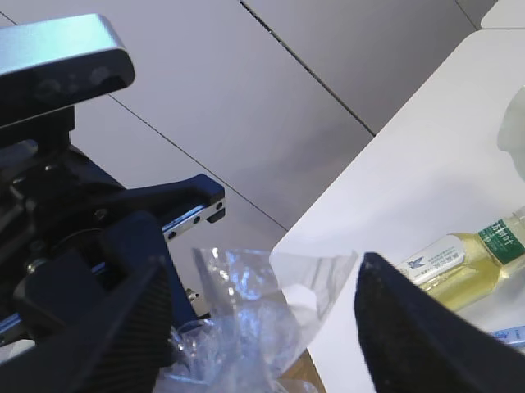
To line up with the bottle at <460, 268>, the gripper must shift right.
The approach-axis offset between the TCP and the bottle at <460, 268> is 26.0cm.
In this camera frame, the fingers aim at the bottle at <460, 268> once they move down.
